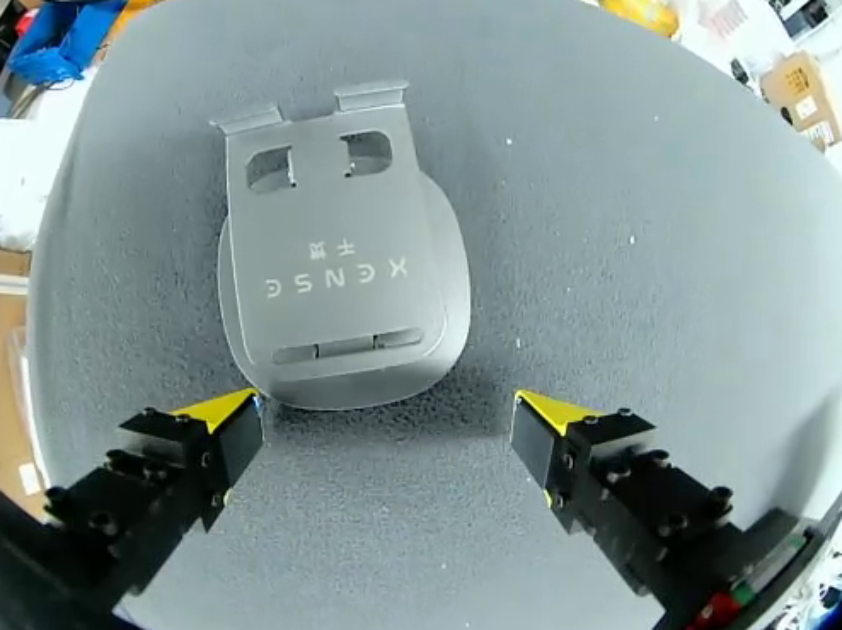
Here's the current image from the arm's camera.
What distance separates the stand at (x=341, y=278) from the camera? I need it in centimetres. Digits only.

9.7

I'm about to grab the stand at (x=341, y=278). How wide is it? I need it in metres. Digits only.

0.082

